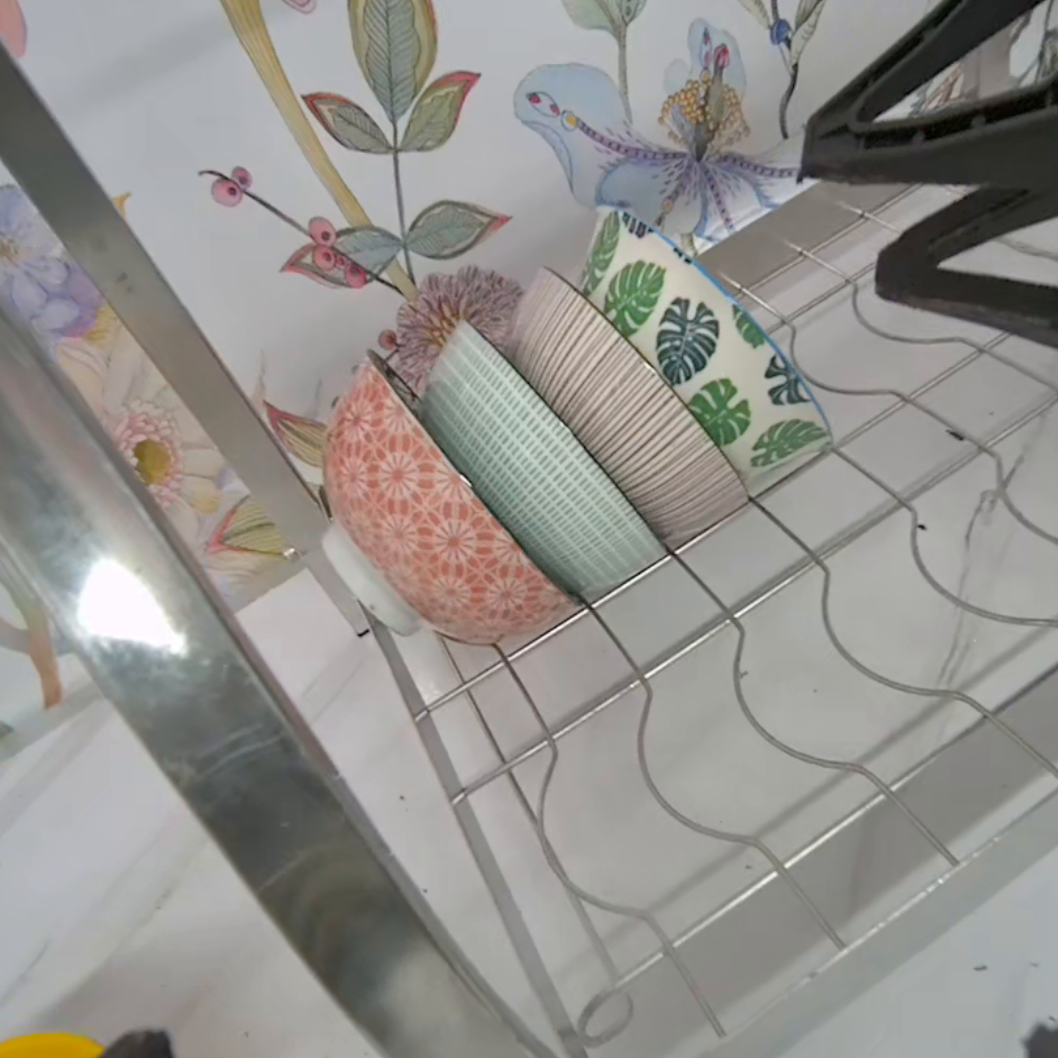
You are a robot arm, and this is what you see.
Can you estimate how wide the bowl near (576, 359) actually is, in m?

0.034

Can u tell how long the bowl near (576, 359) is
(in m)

0.101

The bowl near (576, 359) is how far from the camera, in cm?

29.4

